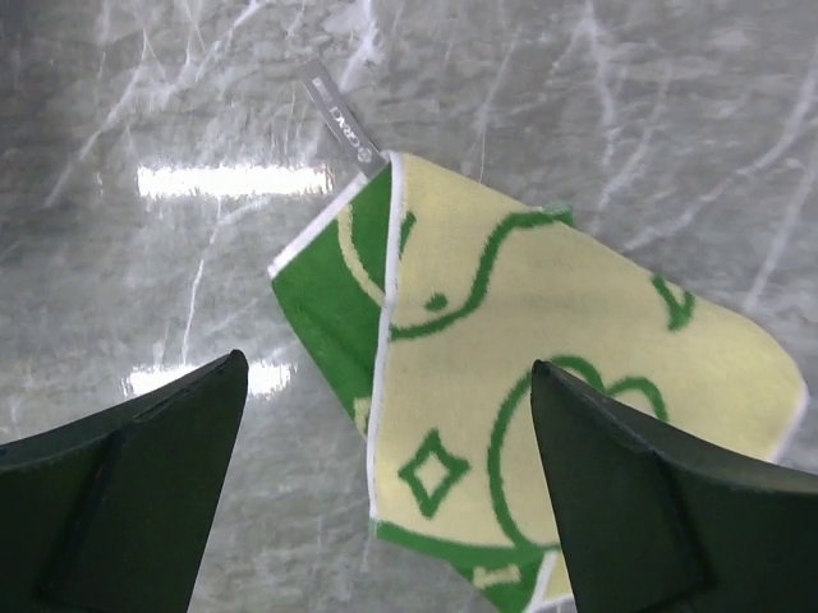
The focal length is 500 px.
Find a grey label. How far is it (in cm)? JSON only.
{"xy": [320, 83], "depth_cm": 24.5}
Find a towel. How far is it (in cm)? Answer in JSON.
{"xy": [427, 287], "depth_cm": 26.7}
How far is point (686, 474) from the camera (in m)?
0.067
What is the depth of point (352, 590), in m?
0.298
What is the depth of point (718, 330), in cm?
28.4
